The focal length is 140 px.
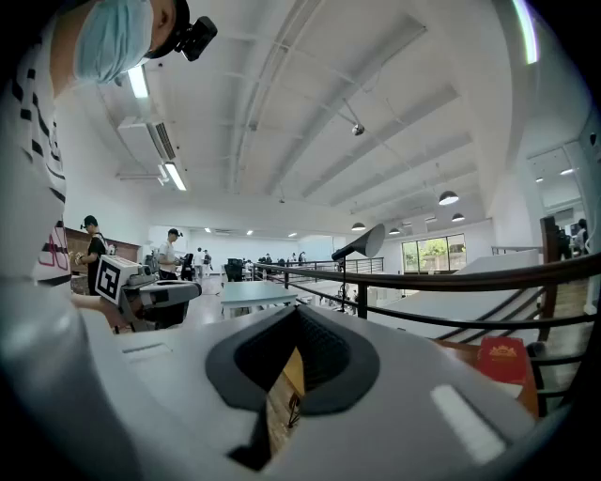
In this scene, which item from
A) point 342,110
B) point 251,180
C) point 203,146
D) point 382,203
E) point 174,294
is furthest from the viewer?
point 382,203

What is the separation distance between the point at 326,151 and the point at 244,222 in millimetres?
3818

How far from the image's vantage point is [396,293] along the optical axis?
251.14 inches

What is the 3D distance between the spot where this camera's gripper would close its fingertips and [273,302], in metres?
1.563

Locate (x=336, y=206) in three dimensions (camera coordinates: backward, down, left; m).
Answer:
(-6.122, -1.360, -1.713)

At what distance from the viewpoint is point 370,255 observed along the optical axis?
0.647m

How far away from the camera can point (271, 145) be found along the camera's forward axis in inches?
122.83

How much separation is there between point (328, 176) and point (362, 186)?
1.539 metres

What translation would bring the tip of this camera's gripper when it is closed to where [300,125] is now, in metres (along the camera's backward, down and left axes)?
(-2.503, -2.463, -0.067)

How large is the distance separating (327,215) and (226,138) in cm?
478.6

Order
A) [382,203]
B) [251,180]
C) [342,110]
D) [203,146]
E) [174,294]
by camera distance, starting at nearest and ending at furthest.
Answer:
[174,294] < [342,110] < [203,146] < [251,180] < [382,203]

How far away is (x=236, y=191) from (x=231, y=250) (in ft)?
9.076

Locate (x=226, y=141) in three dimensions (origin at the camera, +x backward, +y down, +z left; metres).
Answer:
(-2.777, -2.256, 1.688)

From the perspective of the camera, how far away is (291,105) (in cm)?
208.0

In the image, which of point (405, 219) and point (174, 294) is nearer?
point (174, 294)

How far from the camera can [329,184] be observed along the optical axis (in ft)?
16.639

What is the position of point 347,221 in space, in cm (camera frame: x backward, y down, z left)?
(-642.7, -72.6, -233.4)

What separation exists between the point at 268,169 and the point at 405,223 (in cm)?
642.6

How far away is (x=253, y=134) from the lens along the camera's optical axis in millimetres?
2588

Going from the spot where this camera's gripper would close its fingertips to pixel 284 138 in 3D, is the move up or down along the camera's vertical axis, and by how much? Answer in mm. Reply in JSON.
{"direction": "up", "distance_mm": 2367}

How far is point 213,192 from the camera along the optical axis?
489.6 cm

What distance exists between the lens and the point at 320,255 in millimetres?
6606

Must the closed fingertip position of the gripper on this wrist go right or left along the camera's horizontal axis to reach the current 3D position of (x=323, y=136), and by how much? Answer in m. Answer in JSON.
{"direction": "right", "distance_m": 0.606}

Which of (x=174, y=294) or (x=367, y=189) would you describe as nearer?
(x=174, y=294)

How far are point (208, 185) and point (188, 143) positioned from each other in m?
2.187

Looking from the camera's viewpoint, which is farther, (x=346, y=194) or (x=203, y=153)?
(x=346, y=194)

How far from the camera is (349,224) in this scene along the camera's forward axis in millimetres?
6436
